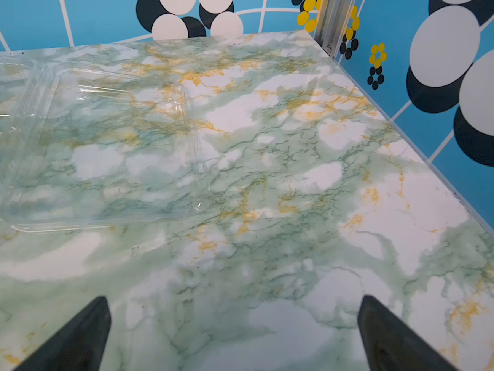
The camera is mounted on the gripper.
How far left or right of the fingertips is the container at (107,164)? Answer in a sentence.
To be in line with the container at (107,164), the fingertips should slide 11.0 centimetres to the left.
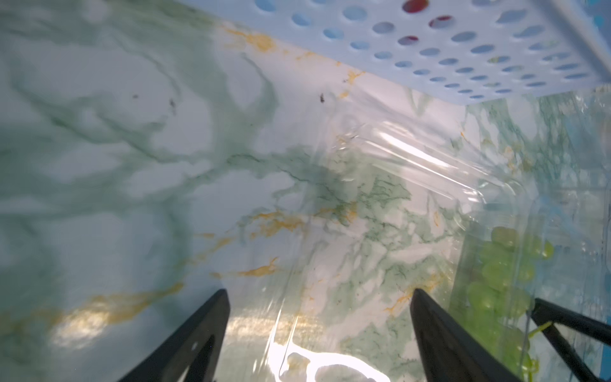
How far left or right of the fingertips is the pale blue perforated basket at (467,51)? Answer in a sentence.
To be in line with the pale blue perforated basket, the fingertips should slide 6.9 centimetres to the right.
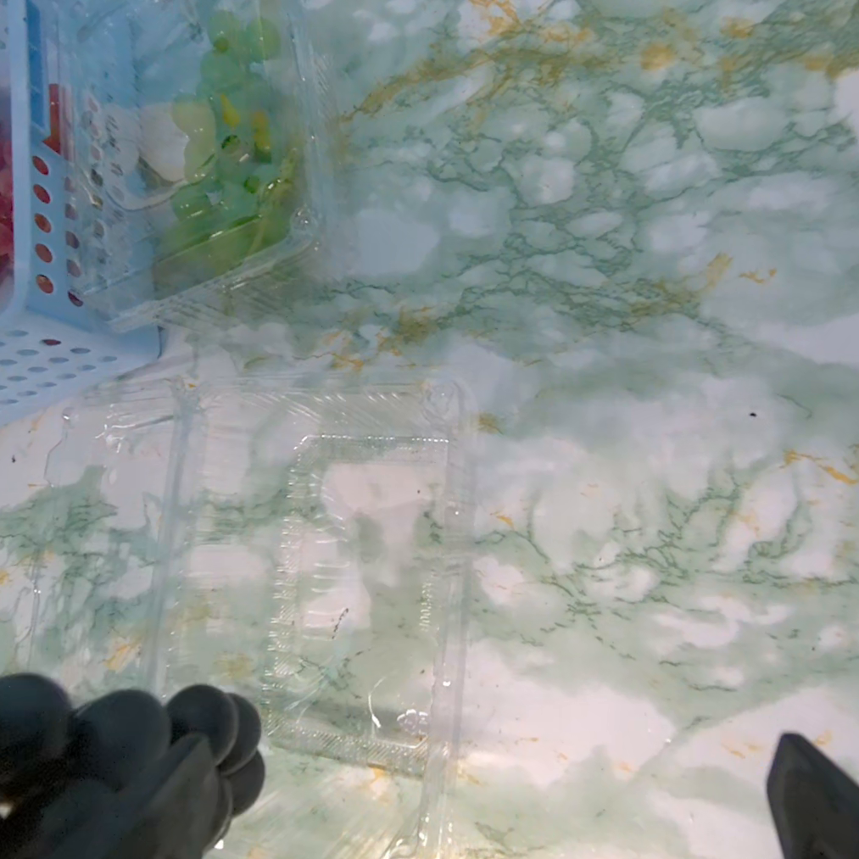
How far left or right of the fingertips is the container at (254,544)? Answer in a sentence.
To be in line with the container at (254,544), the fingertips should slide 11.1 centimetres to the left.
